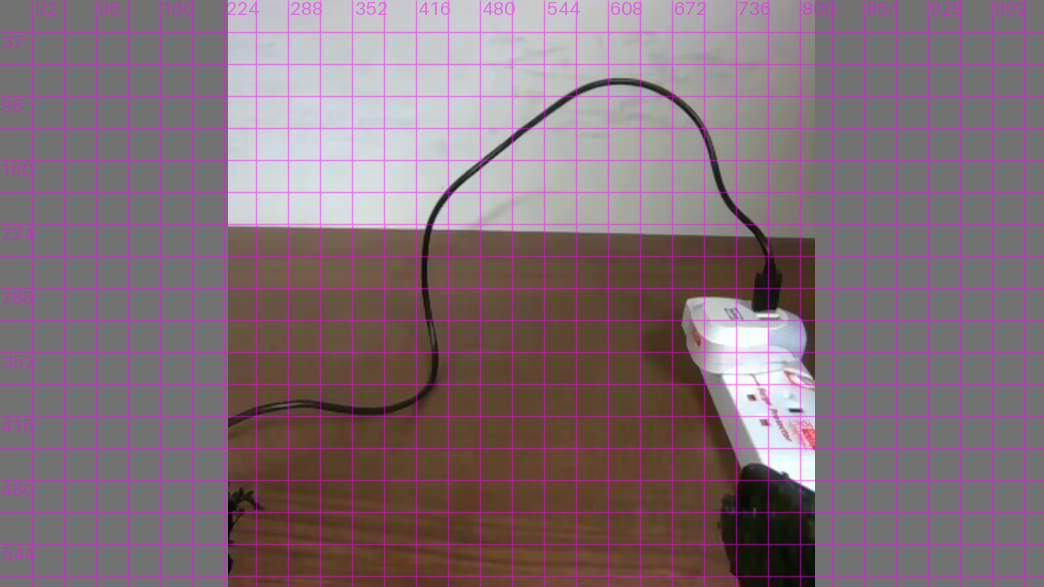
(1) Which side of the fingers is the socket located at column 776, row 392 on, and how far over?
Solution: 18.3 cm to the right.
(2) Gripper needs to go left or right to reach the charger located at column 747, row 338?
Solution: Right.
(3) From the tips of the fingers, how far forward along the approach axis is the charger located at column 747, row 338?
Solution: About 22.6 cm.
